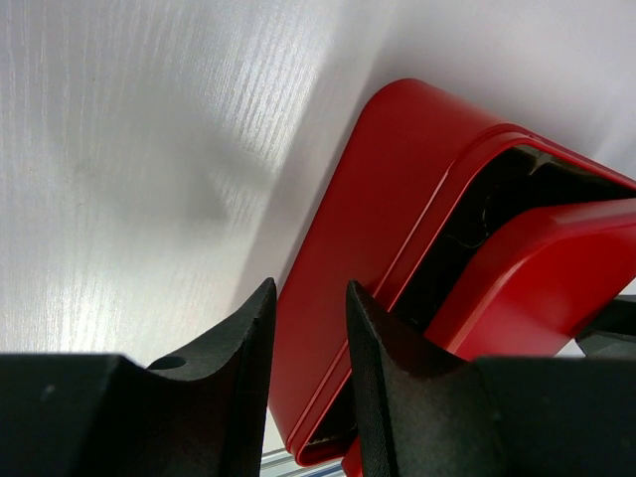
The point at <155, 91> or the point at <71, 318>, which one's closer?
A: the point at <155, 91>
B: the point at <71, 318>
A: the point at <155, 91>
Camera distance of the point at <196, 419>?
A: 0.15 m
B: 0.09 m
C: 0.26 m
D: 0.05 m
D: 0.05 m
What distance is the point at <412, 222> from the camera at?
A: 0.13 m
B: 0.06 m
A: 0.13 m
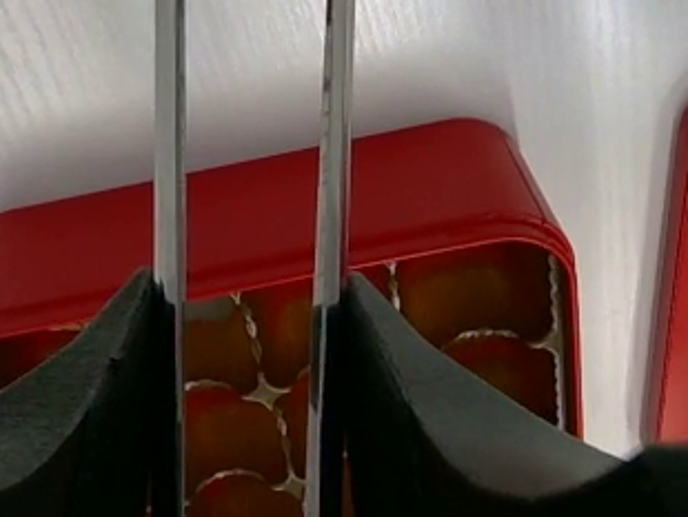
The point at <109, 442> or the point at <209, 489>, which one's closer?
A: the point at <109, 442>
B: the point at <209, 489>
A: the point at <109, 442>
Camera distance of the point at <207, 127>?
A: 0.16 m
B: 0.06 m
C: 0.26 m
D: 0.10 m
C: 0.26 m
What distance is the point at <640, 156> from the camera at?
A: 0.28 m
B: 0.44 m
A: 0.28 m
